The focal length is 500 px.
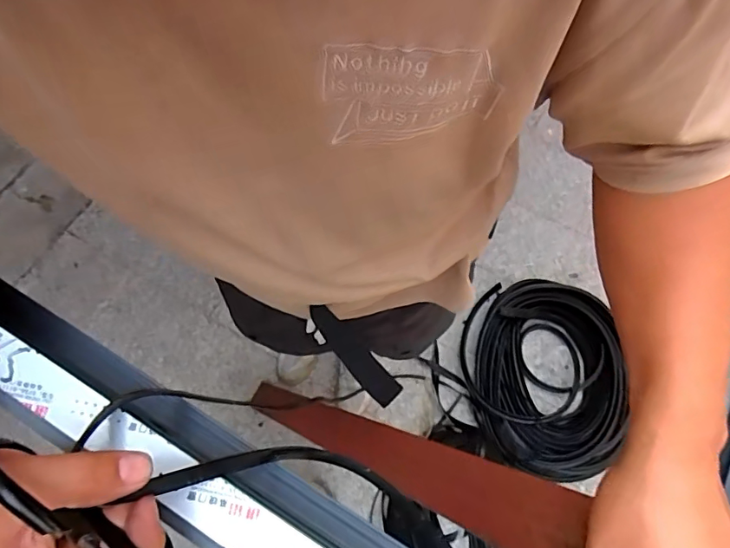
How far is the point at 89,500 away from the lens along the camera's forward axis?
0.253 metres

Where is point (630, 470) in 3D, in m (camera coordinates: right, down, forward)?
(0.179, 0.132, 0.334)

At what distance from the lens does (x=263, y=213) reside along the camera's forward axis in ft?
1.123

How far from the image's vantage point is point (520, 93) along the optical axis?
24.8 centimetres

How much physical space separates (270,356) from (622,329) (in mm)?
1285

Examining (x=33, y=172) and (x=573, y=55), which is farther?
(x=33, y=172)

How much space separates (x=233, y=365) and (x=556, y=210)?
4.098 feet

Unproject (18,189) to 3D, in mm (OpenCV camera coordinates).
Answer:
(-1192, -291, 1707)

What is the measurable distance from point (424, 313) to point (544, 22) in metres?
0.560

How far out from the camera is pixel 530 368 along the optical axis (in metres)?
1.549

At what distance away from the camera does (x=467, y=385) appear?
149.9 cm

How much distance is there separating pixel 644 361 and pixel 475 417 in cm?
119.8

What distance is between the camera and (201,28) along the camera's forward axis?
227 mm

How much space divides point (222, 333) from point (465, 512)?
1.158 metres

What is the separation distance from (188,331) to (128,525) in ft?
4.520

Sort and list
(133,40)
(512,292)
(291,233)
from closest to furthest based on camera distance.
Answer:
(133,40) → (291,233) → (512,292)

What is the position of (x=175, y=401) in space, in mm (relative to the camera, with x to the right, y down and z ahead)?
(-154, 104, 404)

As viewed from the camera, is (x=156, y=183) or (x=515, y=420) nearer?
(x=156, y=183)

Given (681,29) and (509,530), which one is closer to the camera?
(681,29)

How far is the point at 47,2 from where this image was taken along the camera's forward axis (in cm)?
23.3

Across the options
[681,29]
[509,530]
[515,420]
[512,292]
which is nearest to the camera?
[681,29]

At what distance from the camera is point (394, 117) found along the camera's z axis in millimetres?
256

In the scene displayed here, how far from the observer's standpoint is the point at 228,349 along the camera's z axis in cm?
155.6
